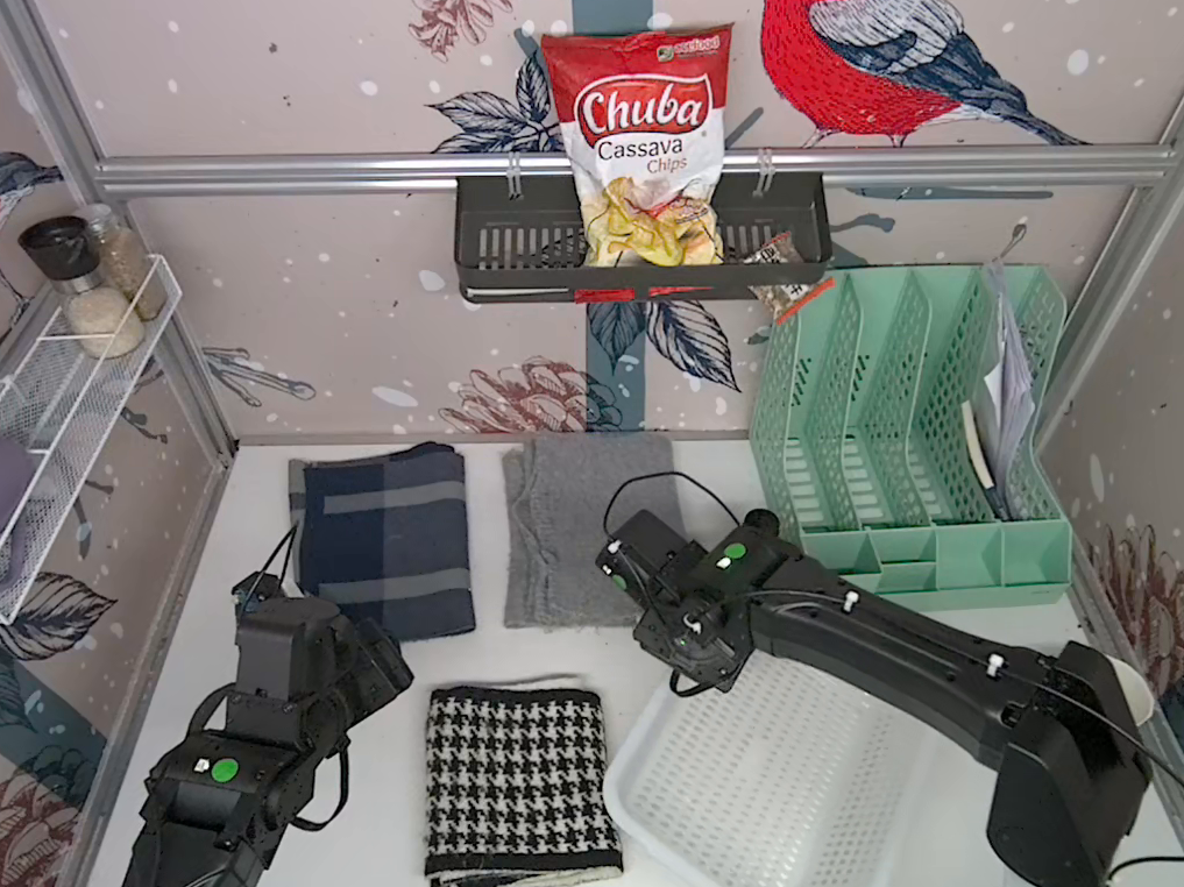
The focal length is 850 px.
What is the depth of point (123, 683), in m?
1.038
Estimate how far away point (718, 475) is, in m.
1.192
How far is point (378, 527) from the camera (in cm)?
111.4
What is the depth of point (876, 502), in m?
1.154
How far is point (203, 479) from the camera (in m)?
1.252
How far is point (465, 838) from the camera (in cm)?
82.3
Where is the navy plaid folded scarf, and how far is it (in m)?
(385, 537), 1.098 m
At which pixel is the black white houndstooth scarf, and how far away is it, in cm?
(518, 767), 87.3 cm
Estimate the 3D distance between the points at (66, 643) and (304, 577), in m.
0.261
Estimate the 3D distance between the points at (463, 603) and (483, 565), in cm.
6.4
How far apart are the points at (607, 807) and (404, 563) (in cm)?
46.3
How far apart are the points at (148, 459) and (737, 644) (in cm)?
88.1
